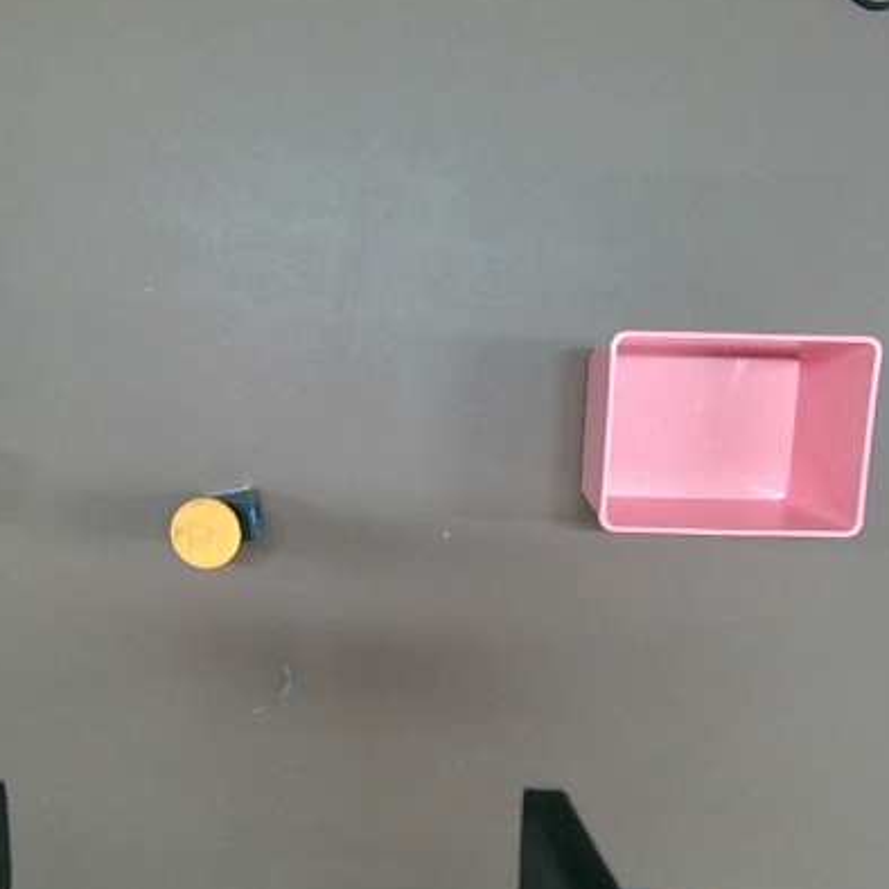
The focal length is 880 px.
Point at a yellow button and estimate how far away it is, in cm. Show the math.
Position in the image: (206, 535)
Opposite edges: (170, 533), (242, 533)
Size in pixels = 242 − 170 = 72 px
Physical size ≈ 4.0 cm
Distance = focal length × physical size / size in pixels = 880 × 4.0 / 72 = 48.9 cm
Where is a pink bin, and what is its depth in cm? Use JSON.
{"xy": [718, 434], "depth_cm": 53.9}
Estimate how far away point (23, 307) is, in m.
0.538
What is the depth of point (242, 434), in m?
0.547
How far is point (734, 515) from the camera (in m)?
0.512
